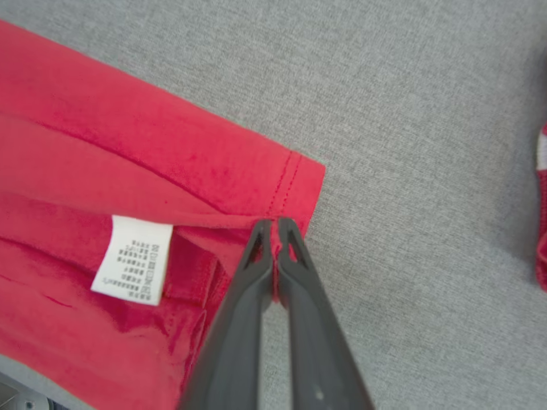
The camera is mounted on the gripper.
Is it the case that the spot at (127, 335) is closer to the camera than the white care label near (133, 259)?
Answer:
No.
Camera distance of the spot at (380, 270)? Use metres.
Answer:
0.145 m.
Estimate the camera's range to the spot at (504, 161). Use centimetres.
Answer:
14.9 cm.
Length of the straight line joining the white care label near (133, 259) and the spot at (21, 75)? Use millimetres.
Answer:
108 mm.
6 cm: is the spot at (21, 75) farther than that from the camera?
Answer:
Yes.
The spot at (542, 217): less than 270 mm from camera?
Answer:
Yes.
